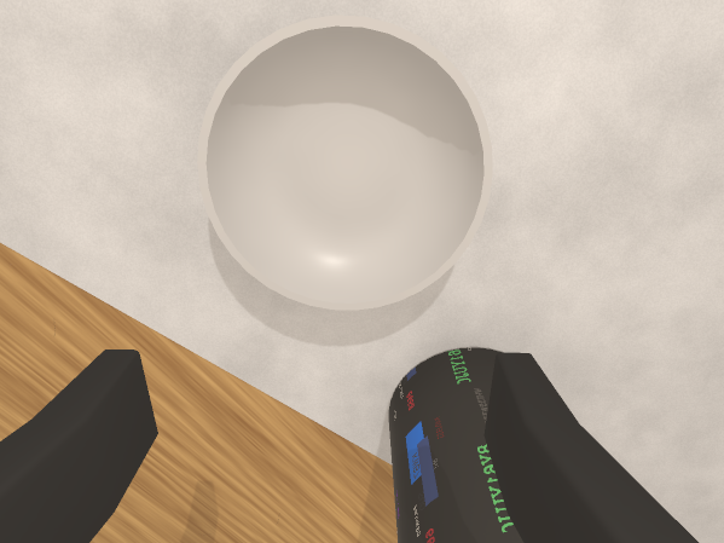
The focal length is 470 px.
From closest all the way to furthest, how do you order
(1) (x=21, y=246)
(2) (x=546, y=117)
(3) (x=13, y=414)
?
(2) (x=546, y=117), (1) (x=21, y=246), (3) (x=13, y=414)

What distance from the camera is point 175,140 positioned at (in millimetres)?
179

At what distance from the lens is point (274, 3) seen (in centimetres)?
16.1

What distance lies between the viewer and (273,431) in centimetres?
23.6

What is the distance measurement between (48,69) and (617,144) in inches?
8.35

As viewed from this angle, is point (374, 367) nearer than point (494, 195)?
No

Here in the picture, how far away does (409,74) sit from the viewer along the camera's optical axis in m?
0.16

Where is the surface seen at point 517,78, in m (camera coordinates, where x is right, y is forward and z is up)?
(0.057, 0.170, 0.071)

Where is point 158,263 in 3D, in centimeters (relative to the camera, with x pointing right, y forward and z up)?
(-8.5, 19.9, 0.4)

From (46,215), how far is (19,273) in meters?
0.03

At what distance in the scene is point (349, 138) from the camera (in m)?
0.17

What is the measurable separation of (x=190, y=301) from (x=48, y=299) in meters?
0.06

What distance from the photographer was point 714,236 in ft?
0.64

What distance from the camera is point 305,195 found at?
0.602 feet

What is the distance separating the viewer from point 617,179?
18.5cm

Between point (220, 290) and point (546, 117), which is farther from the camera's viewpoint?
point (220, 290)

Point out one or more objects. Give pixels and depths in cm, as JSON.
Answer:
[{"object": "can", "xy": [447, 460], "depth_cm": 15.8}]

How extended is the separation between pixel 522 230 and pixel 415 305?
0.06 meters
